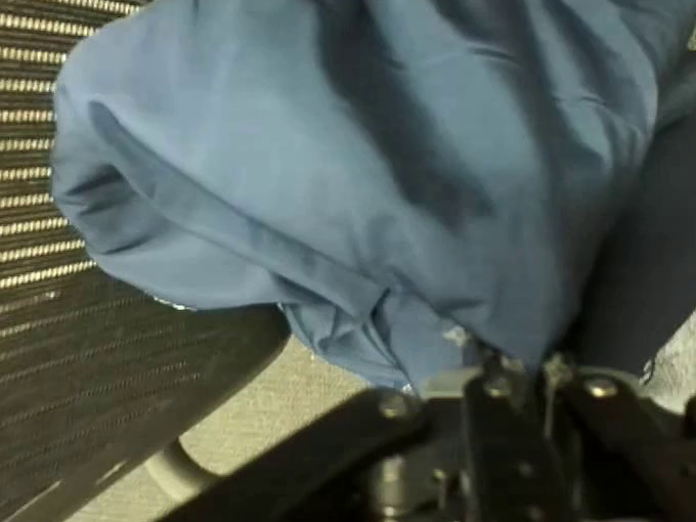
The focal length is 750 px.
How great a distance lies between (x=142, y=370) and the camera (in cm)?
34.0

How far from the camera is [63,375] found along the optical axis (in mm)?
307

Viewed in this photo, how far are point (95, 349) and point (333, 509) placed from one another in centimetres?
23.7

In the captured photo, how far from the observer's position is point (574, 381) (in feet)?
0.43

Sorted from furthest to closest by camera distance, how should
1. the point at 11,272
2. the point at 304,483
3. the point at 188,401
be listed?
1. the point at 188,401
2. the point at 11,272
3. the point at 304,483

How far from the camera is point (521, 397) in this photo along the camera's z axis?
0.12 m

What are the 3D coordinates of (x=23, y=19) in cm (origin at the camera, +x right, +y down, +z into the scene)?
(-11.1, -8.2, 25.8)

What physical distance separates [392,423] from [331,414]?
10 mm

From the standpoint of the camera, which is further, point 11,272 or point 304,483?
point 11,272

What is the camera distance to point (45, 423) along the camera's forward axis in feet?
1.00

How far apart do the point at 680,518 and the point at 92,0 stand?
263 mm

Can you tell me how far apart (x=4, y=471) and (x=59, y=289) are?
7.3cm

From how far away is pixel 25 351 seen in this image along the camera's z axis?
291mm

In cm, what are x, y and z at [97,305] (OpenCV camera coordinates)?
(-10.4, 1.8, 31.4)

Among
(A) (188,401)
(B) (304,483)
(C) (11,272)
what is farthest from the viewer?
(A) (188,401)

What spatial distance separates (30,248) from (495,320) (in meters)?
0.20

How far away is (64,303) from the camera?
0.30m

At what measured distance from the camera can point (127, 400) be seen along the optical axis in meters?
0.34

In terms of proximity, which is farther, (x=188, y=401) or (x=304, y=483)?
(x=188, y=401)

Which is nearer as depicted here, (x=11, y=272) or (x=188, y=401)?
(x=11, y=272)

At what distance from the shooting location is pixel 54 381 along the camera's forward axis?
304 mm

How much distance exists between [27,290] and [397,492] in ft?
0.69

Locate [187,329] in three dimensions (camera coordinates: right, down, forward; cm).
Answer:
(-7.6, 3.2, 35.8)
